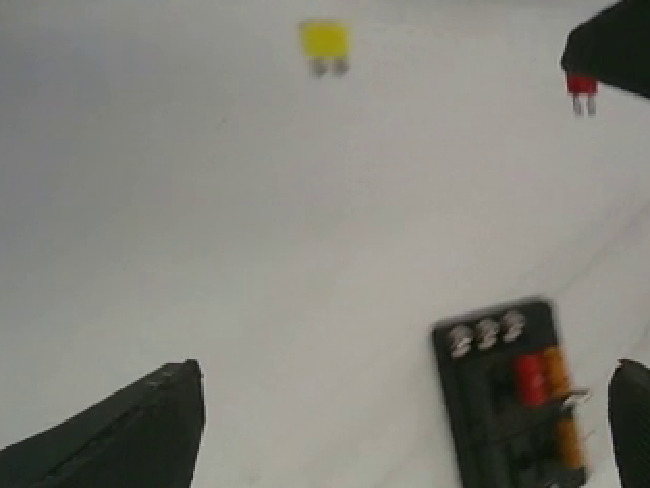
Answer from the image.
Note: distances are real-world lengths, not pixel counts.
The spot at pixel (138, 75) lies at a distance from the spot at pixel (561, 372) of about 19.6 centimetres.
The spot at pixel (312, 133) lies at a distance from the spot at pixel (158, 192) of about 6.5 centimetres.
The spot at pixel (304, 464) lies at a distance from the spot at pixel (194, 158) of about 11.2 centimetres.
From the lens, the spot at pixel (486, 55) is about 36.5 centimetres away.
In this photo, of the spot at pixel (138, 75) and the spot at pixel (561, 372), the more distant one is the spot at pixel (561, 372).
The depth of the spot at pixel (304, 464) is 28.6 centimetres.
